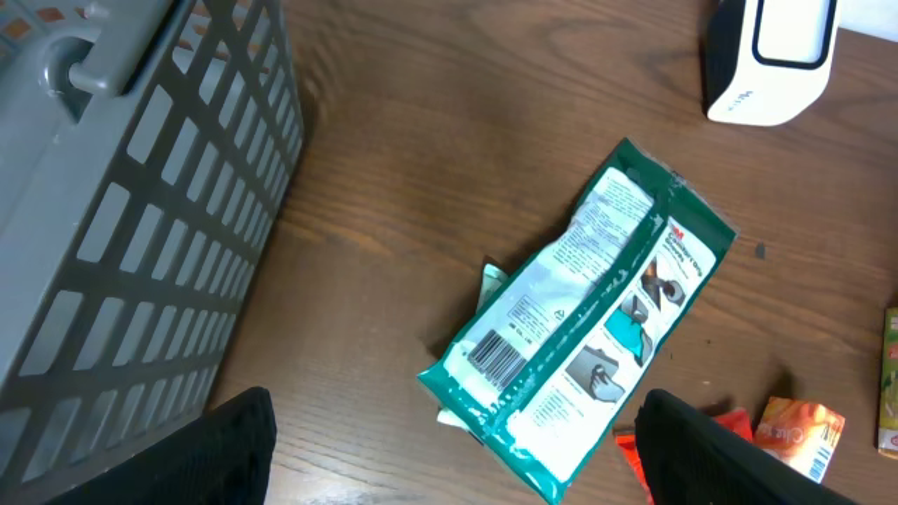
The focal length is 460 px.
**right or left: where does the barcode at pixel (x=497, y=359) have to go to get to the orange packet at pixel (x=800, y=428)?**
right

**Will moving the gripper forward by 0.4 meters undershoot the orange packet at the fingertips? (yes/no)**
no

